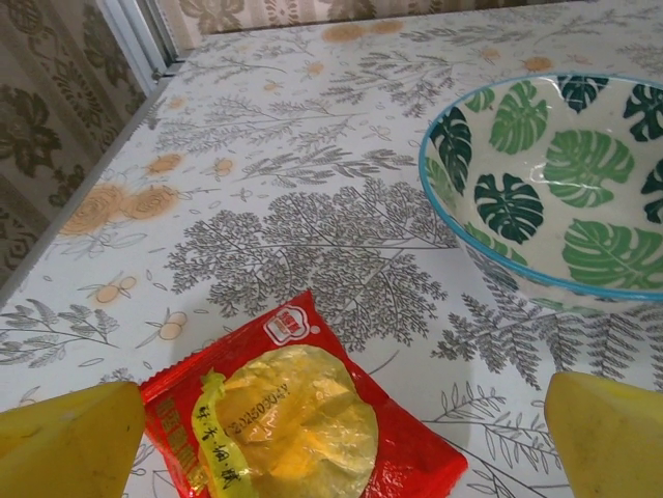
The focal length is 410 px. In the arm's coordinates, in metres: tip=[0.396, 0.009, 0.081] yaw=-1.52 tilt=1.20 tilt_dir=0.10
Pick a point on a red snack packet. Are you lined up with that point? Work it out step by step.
Red snack packet: at (301, 416)
Where the gripper would land if lowered straight down: (360, 456)
Error right in the image ≈ -0.019 m
Error up in the image ≈ 0.012 m
Image right, in the arm's axes = (cos(yaw), sin(yaw)) = (cos(-1.52), sin(-1.52)) = (0.051, -0.999)
Image up, in the arm's axes = (-sin(yaw), cos(yaw)) = (0.999, 0.051)
Move = error right · image right + error up · image up = -0.019 · (0.051, -0.999) + 0.012 · (0.999, 0.051) = (0.011, 0.020) m
Goal = tip + move = (0.396, 0.009) + (0.011, 0.020) = (0.407, 0.029) m
Length of the move = √(0.011² + 0.020²) = 0.023 m
Lined up (within 0.02 m)? 0.023 ≥ 0.02, so no
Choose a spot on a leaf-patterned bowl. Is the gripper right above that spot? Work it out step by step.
Leaf-patterned bowl: at (559, 187)
Where the gripper would land if lowered straight down: (360, 456)
Error right in the image ≈ 0.103 m
Error up in the image ≈ 0.116 m
Image right, in the arm's axes = (cos(yaw), sin(yaw)) = (cos(-1.52), sin(-1.52)) = (0.051, -0.999)
Image up, in the arm's axes = (-sin(yaw), cos(yaw)) = (0.999, 0.051)
Move = error right · image right + error up · image up = 0.103 · (0.051, -0.999) + 0.116 · (0.999, 0.051) = (0.121, -0.097) m
Goal = tip + move = (0.396, 0.009) + (0.121, -0.097) = (0.517, -0.088) m
Length of the move = √(0.121² + (-0.097)²) = 0.155 m
Lined up (within 0.02 m)? 0.155 ≥ 0.02, so no
